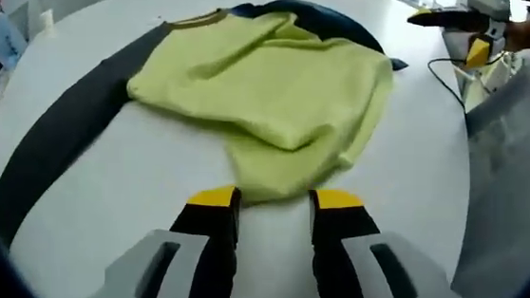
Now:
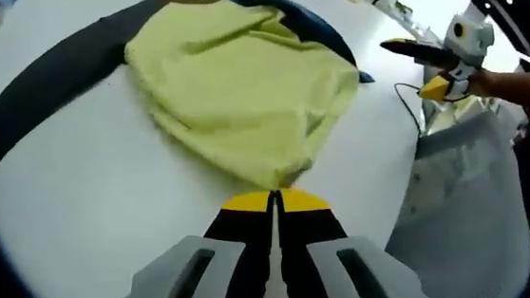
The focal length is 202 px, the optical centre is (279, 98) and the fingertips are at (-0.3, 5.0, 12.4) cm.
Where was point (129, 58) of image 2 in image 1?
[137, 94]
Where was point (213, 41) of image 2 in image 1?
[227, 59]
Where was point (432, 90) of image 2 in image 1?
[477, 55]
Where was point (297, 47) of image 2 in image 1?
[319, 47]
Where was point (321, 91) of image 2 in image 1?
[357, 86]
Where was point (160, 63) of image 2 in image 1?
[173, 92]
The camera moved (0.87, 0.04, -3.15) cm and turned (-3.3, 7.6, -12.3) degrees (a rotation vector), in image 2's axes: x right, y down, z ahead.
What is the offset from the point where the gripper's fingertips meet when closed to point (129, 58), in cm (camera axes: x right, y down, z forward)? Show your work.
In image 1: (137, 94)
Lens distortion: too large to triangulate
Depth by eye ≈ 17.0 cm
Right of the camera ≈ -16.1 cm
Down from the camera ≈ -4.3 cm
Offset = (right, down, depth) - fingertips = (-16.1, -4.3, 17.0) - (-0.3, 5.0, 12.4) = (-15.8, -9.3, 4.6) cm
Would closing now pinch that exact spot? no
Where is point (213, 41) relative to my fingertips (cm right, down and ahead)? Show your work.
In image 1: (227, 59)
Lens distortion: too large to triangulate
Depth by eye ≈ 25.2 cm
Right of the camera ≈ -8.8 cm
Down from the camera ≈ -7.6 cm
Offset = (right, down, depth) - fingertips = (-8.8, -7.6, 25.2) - (-0.3, 5.0, 12.4) = (-8.5, -12.6, 12.8) cm
Would closing now pinch that exact spot? no
